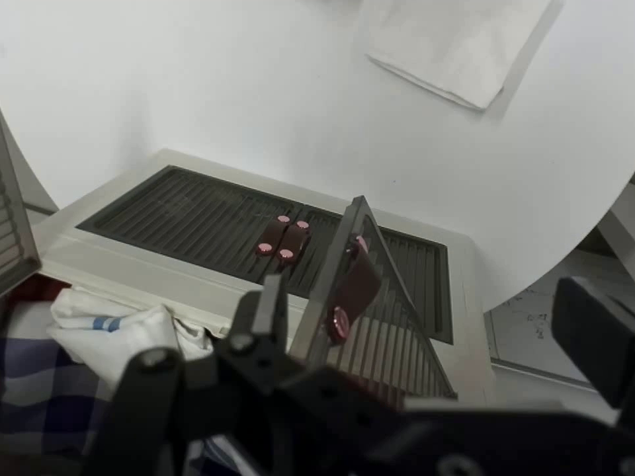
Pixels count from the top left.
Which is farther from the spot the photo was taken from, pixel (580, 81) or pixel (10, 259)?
Pixel (580, 81)

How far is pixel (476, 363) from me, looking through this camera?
45.2 centimetres

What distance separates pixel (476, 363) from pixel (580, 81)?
35.1 centimetres

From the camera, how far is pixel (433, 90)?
58.6 centimetres

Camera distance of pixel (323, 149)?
66.8 centimetres

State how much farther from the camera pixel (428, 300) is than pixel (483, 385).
10.2 centimetres

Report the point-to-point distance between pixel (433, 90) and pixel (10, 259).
47.8 centimetres

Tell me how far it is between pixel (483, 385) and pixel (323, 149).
37.6 centimetres

